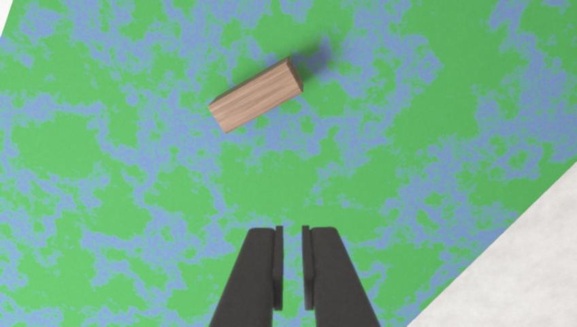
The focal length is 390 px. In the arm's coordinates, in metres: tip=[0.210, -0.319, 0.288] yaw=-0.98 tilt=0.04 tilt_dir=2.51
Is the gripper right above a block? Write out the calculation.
Block: pixel (256, 95)
Going straight down, the gripper lands at: (303, 61)
Offset right in the picture ≈ -0.044 m
Offset up in the picture ≈ -0.025 m
Picture right, in the arm's axes = (cos(yaw), sin(yaw)) = (cos(-0.98), sin(-0.98)) = (0.557, -0.830)
Picture up, in the arm's axes = (-sin(yaw), cos(yaw)) = (0.830, 0.557)
Move = offset right × picture right + offset up × picture up = -0.044 × (0.557, -0.830) + (-0.025) × (0.830, 0.557) = (-0.045, 0.023) m
Goal = tip + move = (0.210, -0.319) + (-0.045, 0.023) = (0.165, -0.296) m
Distance to move = √((-0.045)² + 0.023²) = 0.051 m
Lined up (within 0.02 m)? 0.051 ≥ 0.02, so no
